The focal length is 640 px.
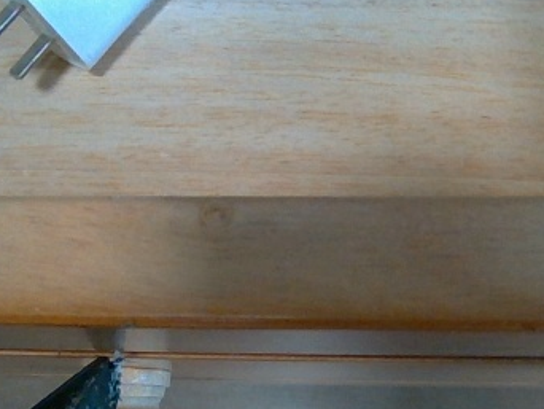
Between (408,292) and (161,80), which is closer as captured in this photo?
(408,292)

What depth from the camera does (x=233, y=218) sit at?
0.08 metres

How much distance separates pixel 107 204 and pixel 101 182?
0.09 m

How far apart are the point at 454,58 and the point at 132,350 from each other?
13.2 cm

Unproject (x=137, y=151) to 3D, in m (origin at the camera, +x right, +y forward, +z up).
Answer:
(-0.037, 0.177, 0.014)

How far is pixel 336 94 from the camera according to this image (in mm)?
181

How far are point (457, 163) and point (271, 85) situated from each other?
0.06 meters

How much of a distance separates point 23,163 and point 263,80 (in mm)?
70

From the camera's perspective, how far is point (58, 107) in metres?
0.18

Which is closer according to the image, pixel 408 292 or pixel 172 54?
pixel 408 292

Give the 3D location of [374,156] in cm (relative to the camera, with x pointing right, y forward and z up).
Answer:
(2.8, 17.3, 1.3)

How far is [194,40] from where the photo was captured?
7.46 inches

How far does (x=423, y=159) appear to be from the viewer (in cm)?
17.1

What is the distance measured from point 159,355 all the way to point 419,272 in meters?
0.04

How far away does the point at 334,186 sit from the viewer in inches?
6.66

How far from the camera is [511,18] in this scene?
18.8 centimetres

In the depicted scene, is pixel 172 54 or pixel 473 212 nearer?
pixel 473 212

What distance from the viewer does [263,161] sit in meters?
0.17

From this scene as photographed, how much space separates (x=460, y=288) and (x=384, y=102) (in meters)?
0.11

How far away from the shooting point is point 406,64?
0.601 feet

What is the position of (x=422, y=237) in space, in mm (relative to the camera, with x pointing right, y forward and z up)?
(19, 77, -4)
